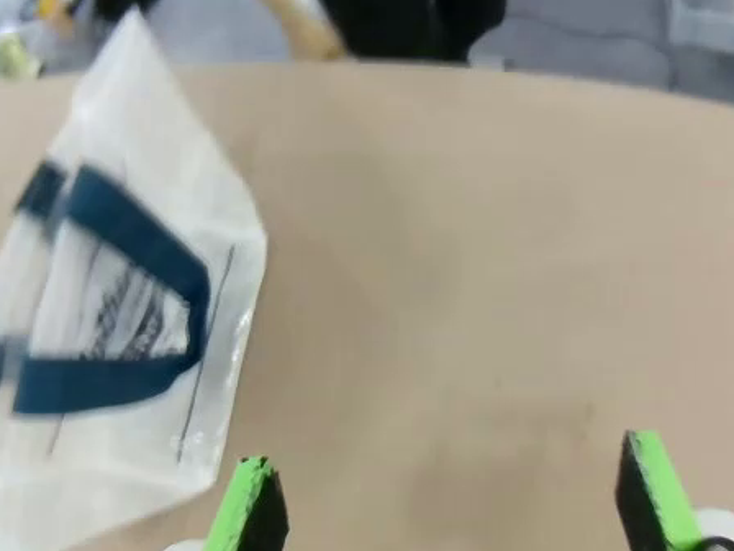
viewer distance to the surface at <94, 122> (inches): 12.9
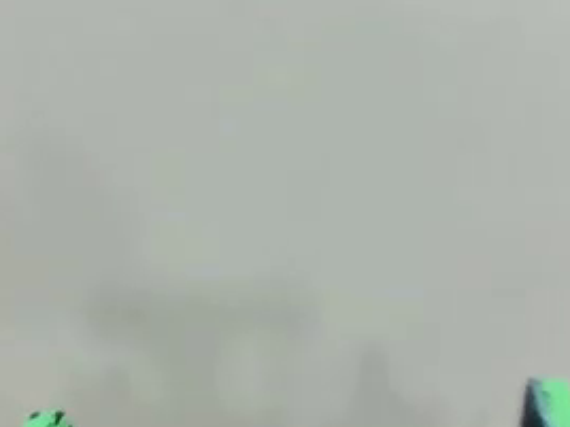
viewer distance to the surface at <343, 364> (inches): 11.6
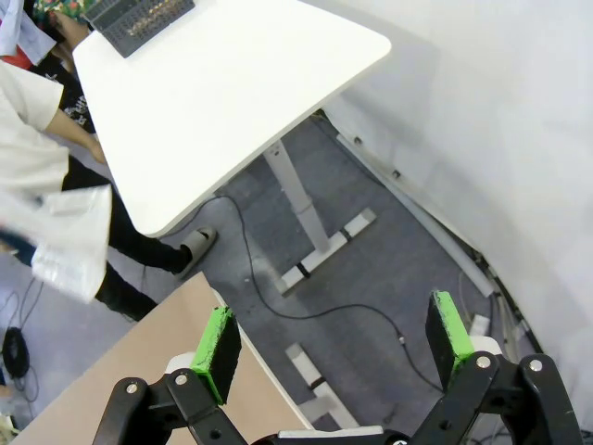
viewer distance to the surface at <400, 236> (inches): 52.1
